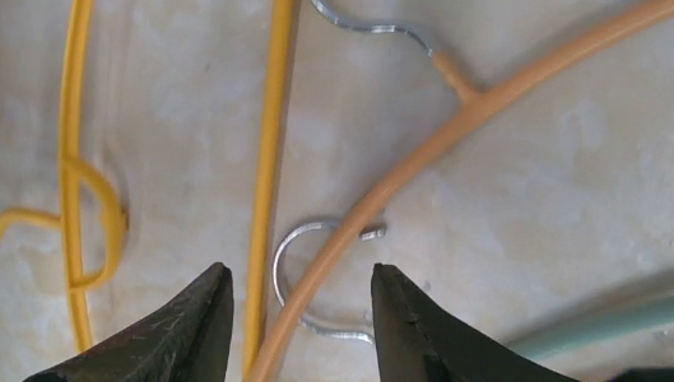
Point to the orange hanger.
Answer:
(595, 33)

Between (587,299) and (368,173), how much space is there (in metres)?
0.086

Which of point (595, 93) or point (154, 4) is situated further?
point (154, 4)

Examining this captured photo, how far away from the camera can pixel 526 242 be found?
0.190 meters

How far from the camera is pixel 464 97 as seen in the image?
180mm

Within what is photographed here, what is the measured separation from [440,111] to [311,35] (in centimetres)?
5.2

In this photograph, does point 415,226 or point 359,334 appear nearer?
point 415,226

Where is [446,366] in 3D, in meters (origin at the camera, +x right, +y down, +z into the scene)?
(0.016, 0.025, 0.080)

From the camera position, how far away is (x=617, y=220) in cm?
17.8

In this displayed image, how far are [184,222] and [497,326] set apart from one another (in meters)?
0.134

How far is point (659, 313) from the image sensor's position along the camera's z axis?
0.595 ft

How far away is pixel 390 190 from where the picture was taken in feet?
0.647

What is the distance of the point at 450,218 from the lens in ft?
0.643

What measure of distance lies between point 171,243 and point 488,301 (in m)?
0.136

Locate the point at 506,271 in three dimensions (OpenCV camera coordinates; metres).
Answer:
(0.059, 0.028, 0.195)

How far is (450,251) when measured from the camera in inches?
7.87

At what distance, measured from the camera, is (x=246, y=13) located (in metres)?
0.198

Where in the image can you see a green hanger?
(672, 301)

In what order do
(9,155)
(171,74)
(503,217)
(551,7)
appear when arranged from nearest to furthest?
(551,7) → (503,217) → (171,74) → (9,155)
